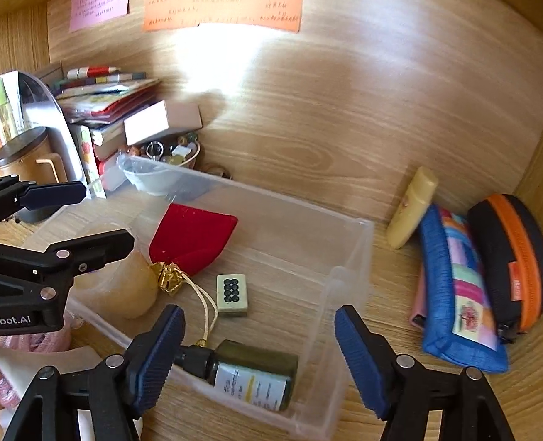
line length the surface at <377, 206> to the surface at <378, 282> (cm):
11.2
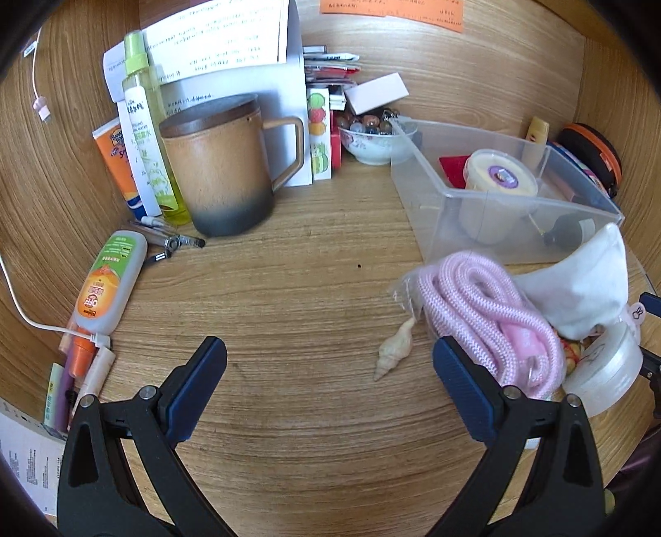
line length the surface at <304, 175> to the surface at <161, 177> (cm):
15.6
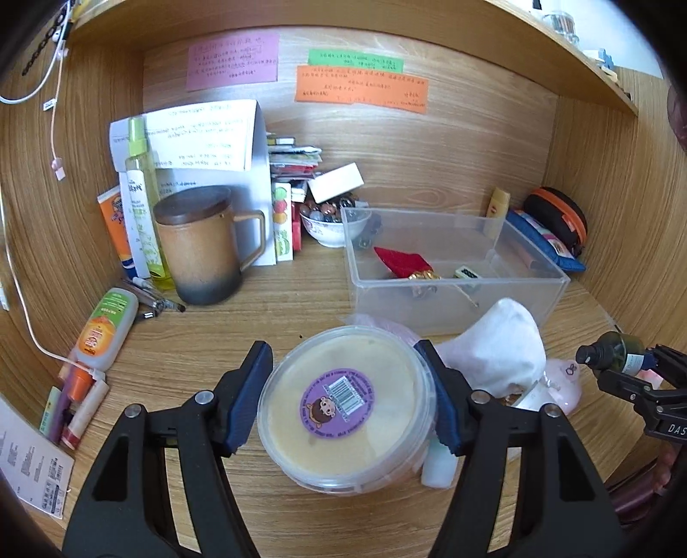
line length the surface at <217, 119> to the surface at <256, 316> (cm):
20.5
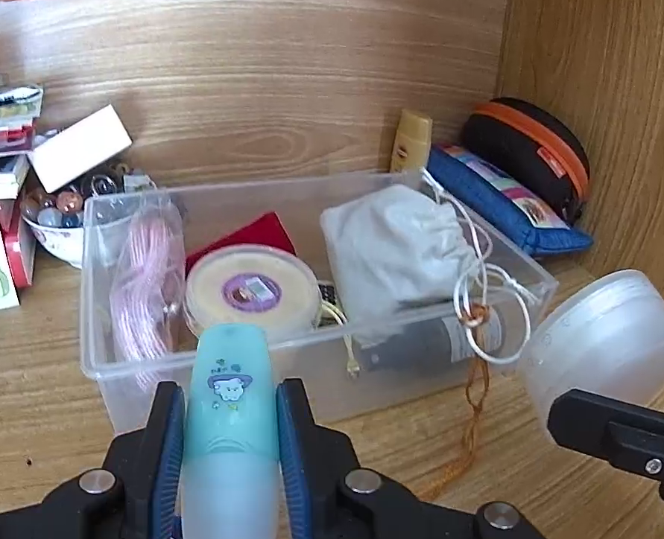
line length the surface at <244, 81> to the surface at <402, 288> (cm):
24.6
